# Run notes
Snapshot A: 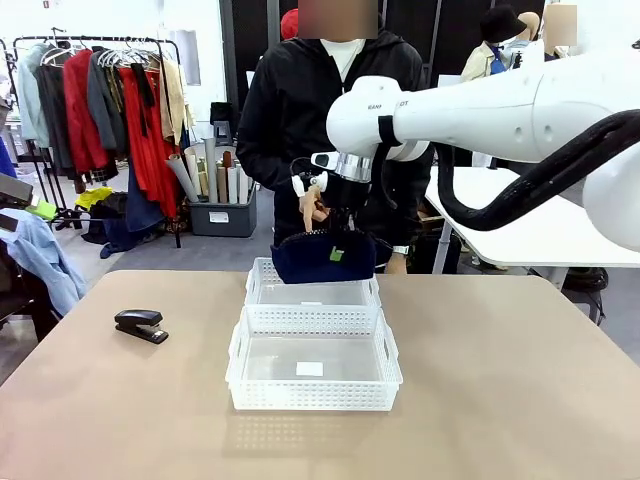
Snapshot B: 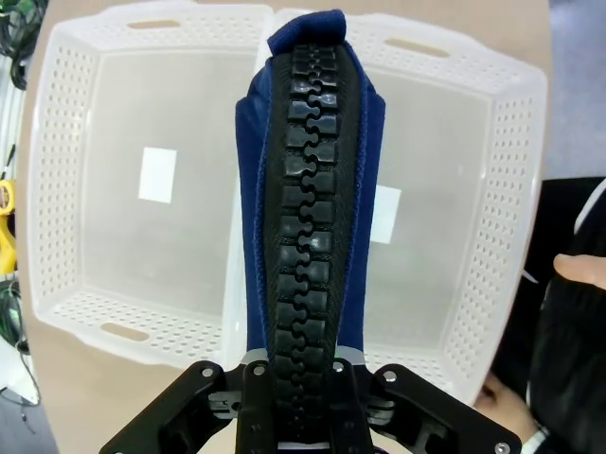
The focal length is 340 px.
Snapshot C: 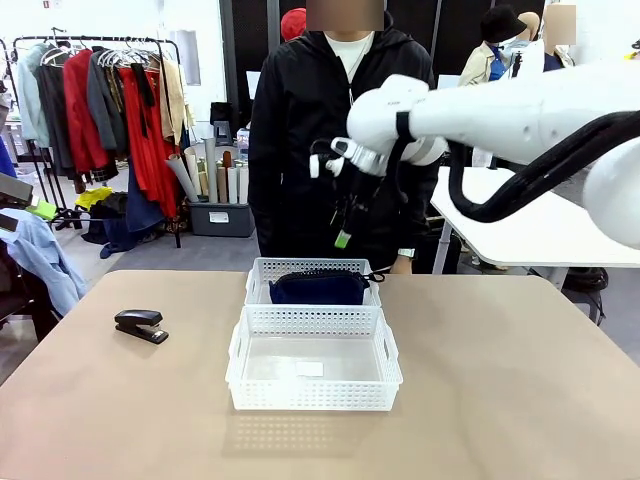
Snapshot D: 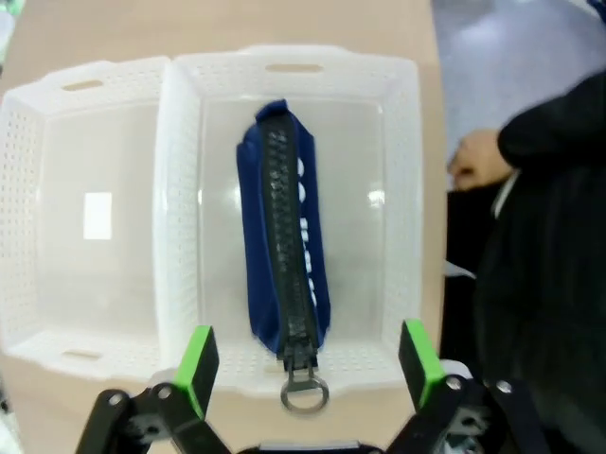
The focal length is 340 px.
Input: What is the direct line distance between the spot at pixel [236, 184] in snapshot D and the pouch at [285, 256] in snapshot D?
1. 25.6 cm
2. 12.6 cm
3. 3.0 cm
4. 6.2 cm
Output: 2
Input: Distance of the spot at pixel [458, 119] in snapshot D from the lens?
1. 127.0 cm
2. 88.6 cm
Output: 1
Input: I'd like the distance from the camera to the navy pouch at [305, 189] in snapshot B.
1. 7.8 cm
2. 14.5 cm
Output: 1
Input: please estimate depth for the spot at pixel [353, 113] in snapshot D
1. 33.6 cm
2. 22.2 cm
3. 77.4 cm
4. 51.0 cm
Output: 1
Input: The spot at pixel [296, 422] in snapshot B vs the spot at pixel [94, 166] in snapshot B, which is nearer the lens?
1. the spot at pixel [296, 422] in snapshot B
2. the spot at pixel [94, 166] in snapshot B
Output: 1
